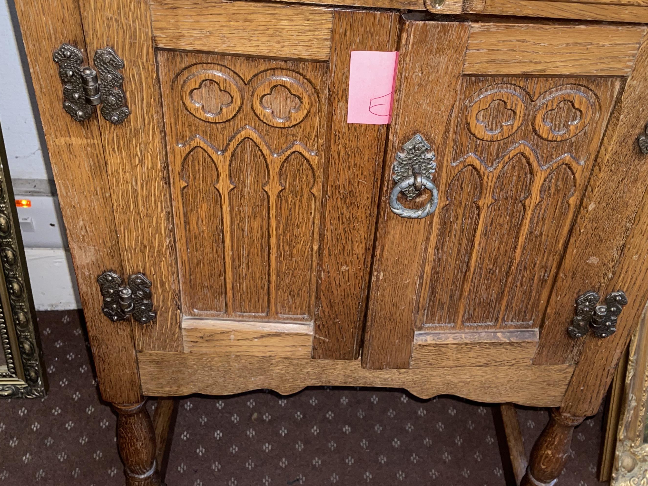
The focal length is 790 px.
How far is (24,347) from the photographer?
1.84 metres

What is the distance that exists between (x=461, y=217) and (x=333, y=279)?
21 centimetres

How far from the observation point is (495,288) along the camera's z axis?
1.19m

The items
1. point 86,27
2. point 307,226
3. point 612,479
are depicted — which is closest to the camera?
point 86,27

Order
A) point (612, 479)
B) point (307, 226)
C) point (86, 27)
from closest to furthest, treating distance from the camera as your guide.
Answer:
point (86, 27) → point (307, 226) → point (612, 479)

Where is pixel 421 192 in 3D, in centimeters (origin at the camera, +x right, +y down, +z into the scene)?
(13, -7, 104)

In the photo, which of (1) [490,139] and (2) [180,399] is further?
(2) [180,399]

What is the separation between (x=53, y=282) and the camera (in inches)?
81.7

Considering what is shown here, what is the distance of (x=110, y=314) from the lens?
1.20 metres

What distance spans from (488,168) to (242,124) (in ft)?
1.07

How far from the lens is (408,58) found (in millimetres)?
912

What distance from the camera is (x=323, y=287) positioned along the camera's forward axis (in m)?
1.17

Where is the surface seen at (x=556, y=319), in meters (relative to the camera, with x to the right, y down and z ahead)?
(0.36, 0.12, 1.21)

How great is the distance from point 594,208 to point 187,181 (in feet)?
1.83

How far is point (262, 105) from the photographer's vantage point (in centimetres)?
98

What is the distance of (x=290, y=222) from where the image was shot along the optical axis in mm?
1104

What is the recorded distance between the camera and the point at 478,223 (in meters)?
1.10

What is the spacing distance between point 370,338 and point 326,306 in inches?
3.5

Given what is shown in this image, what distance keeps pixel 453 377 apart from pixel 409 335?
132 mm

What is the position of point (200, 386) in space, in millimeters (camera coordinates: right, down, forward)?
(-202, 234, 1322)

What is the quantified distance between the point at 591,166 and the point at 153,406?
117 centimetres

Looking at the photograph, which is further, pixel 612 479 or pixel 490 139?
pixel 612 479
